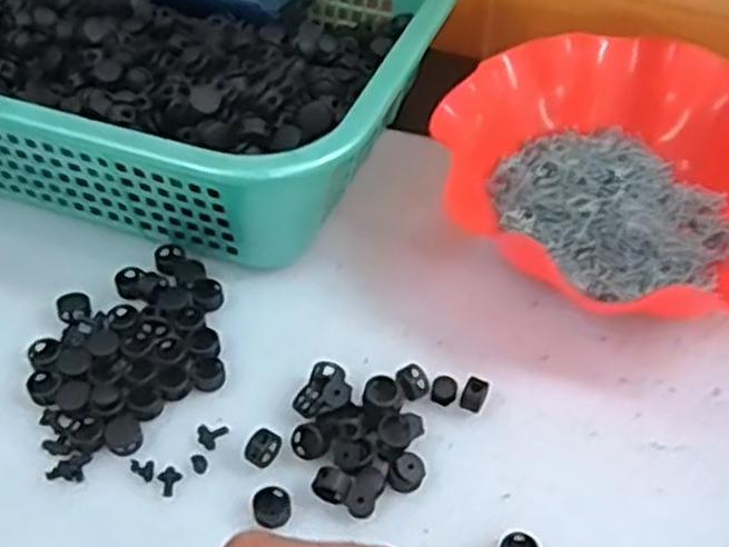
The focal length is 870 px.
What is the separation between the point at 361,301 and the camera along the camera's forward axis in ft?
1.60

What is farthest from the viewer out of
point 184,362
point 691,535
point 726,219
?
point 726,219

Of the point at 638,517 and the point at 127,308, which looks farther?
the point at 127,308

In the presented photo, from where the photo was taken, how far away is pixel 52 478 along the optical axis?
15.90 inches

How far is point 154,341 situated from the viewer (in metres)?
0.45

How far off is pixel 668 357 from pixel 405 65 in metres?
0.21

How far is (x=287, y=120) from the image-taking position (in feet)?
1.58

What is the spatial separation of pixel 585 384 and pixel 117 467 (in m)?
0.24

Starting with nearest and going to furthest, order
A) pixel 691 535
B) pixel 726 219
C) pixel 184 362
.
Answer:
pixel 691 535 → pixel 184 362 → pixel 726 219

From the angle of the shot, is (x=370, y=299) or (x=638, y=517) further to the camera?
(x=370, y=299)

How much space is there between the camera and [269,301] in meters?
0.48

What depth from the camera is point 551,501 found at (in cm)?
40.3

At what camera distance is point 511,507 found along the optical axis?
0.40m

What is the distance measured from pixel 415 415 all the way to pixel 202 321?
126mm

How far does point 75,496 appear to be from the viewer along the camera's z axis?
1.312 ft

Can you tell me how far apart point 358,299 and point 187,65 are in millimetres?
172

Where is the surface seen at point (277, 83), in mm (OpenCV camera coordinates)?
(-48, -105, 483)

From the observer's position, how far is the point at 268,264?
1.613 feet

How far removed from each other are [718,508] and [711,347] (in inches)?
3.91

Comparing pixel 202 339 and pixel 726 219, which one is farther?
pixel 726 219

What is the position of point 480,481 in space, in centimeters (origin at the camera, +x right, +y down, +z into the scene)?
(5.5, 9.9, 41.0)

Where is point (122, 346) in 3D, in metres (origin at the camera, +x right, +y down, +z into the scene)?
(-0.126, 0.038, 0.452)

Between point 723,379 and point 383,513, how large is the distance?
0.651 ft
